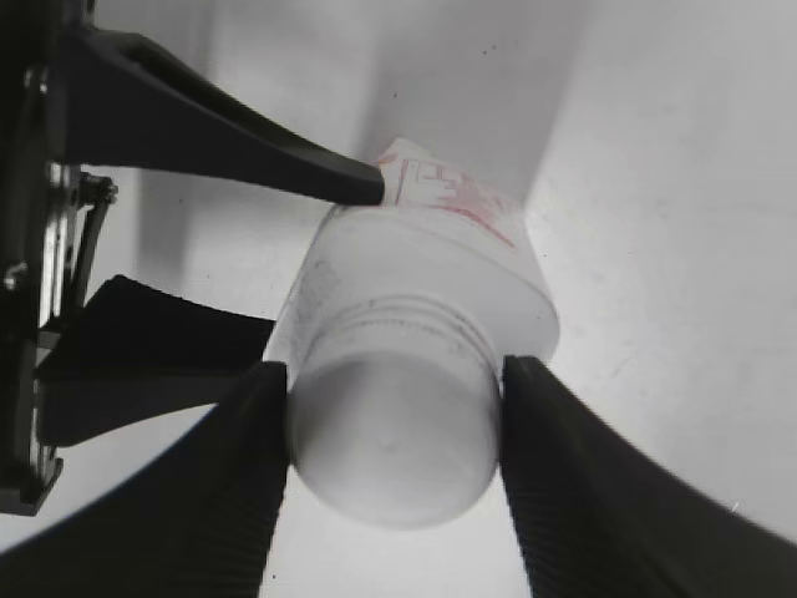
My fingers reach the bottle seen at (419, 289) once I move 0.5cm to the right, 2.1cm up and 0.8cm forward.
